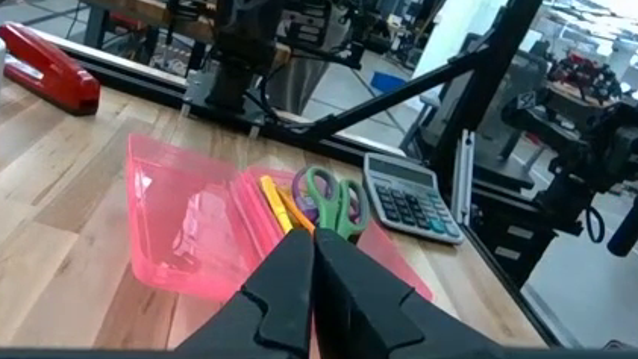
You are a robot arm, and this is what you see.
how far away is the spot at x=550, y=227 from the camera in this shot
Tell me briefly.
In this image, the depth of the spot at x=550, y=227 is roughly 88.1 centimeters.
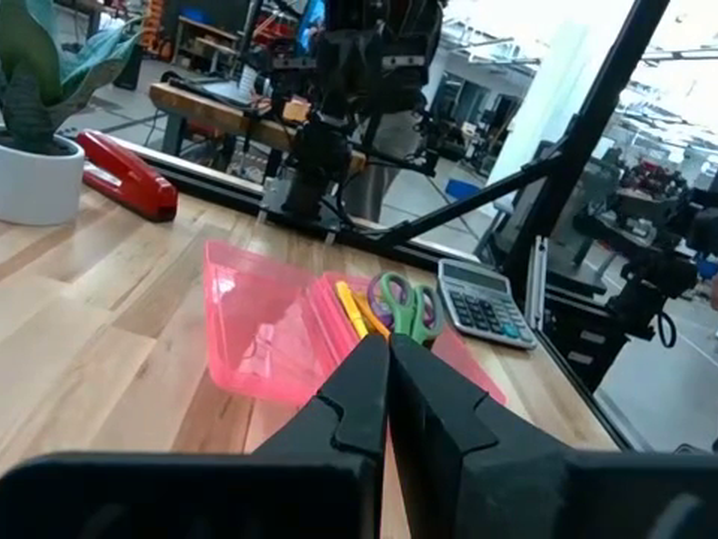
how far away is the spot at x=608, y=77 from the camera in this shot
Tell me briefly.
In this image, the depth of the spot at x=608, y=77 is roughly 68.7 centimeters.
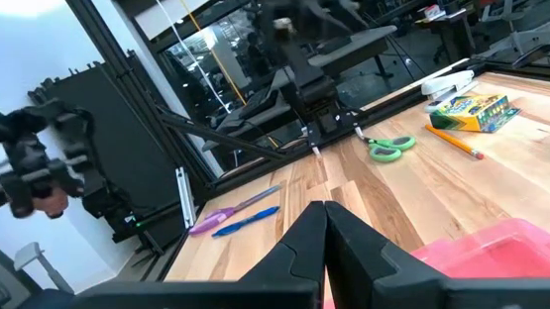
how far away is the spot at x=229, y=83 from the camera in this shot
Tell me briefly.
In this image, the depth of the spot at x=229, y=83 is roughly 379.4 centimeters.
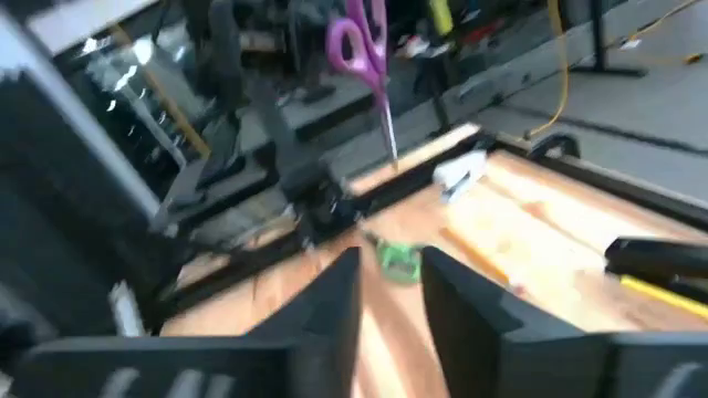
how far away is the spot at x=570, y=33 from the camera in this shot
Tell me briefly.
In this image, the depth of the spot at x=570, y=33 is roughly 374.0 centimeters.
